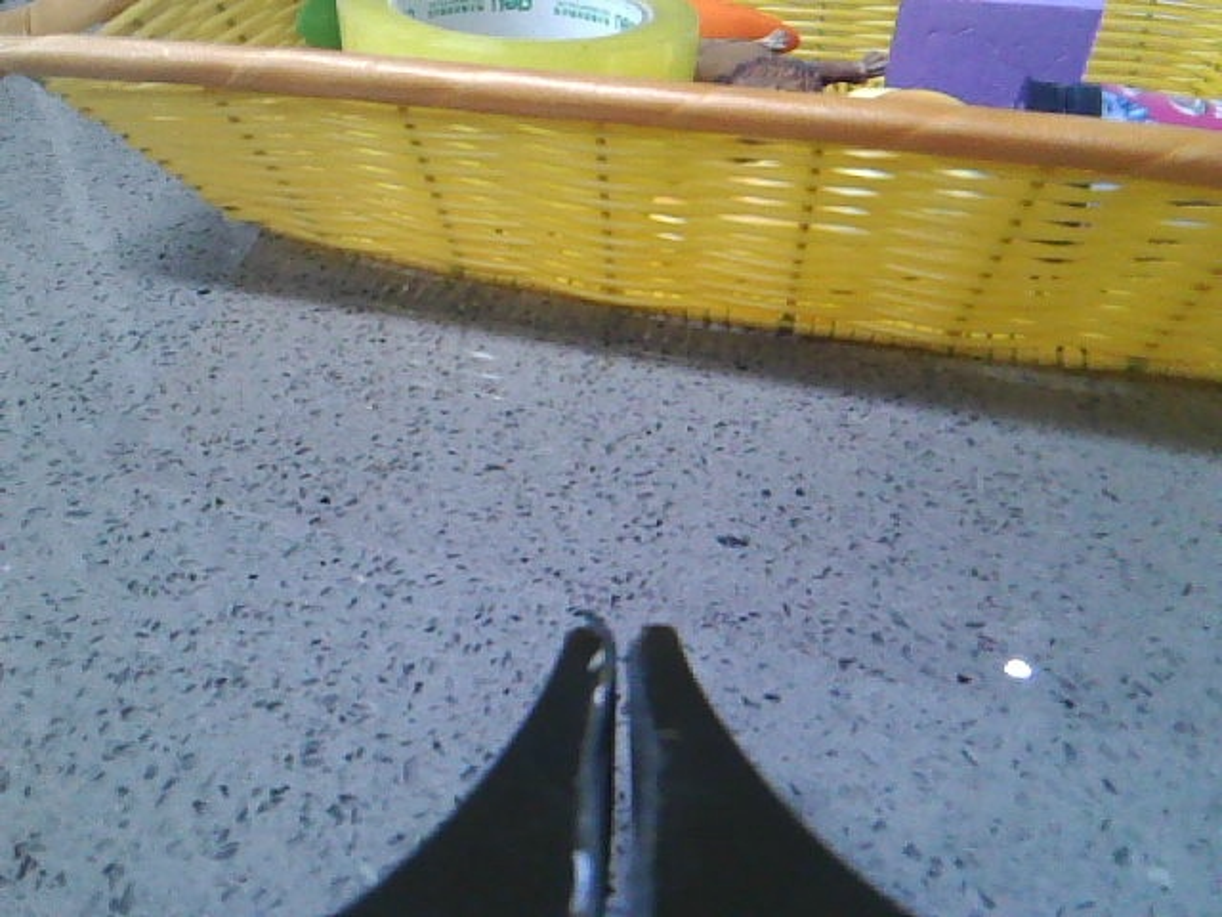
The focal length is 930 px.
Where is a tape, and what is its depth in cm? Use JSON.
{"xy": [608, 39], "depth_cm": 27.1}
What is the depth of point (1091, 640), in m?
0.177
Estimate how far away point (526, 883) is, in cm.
6.6
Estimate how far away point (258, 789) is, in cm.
14.8
